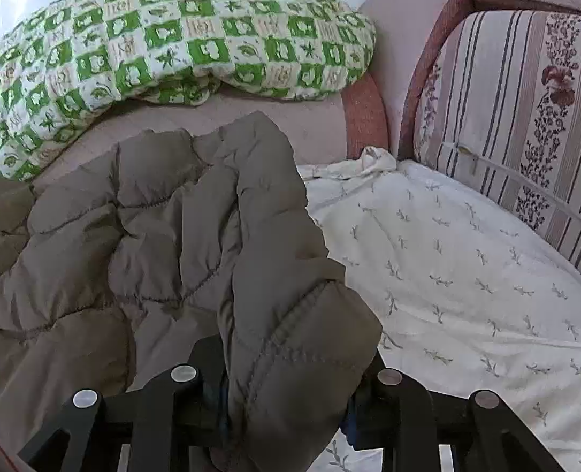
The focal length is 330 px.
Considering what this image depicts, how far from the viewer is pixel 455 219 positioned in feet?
1.320

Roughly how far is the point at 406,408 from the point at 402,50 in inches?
24.46

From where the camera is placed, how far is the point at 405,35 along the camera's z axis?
1.684 ft

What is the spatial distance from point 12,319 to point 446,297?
0.358m

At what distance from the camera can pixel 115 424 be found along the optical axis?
61 mm

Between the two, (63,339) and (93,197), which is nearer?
(63,339)

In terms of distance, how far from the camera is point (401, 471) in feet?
0.155

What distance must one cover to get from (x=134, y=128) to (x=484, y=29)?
0.558 meters

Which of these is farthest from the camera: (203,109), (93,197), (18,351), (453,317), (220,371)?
(203,109)

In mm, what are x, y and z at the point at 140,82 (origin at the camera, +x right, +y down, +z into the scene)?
(-175, -179, 326)

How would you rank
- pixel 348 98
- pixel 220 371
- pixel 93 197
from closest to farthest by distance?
pixel 220 371 < pixel 93 197 < pixel 348 98

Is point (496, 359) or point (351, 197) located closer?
point (496, 359)

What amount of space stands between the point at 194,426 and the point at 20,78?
0.488 meters

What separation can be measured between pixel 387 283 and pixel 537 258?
8.36 inches

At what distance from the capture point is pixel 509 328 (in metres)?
0.258

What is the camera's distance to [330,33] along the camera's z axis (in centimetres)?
42.5

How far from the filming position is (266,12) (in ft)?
1.216

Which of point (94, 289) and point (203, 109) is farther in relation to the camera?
point (203, 109)

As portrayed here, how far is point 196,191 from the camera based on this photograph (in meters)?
0.177

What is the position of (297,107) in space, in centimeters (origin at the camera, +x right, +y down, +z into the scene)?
(1.2, -19.6, 47.9)

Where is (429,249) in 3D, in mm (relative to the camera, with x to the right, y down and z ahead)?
(161, 16, 358)

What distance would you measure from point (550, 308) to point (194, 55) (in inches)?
19.22

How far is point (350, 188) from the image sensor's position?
467 millimetres
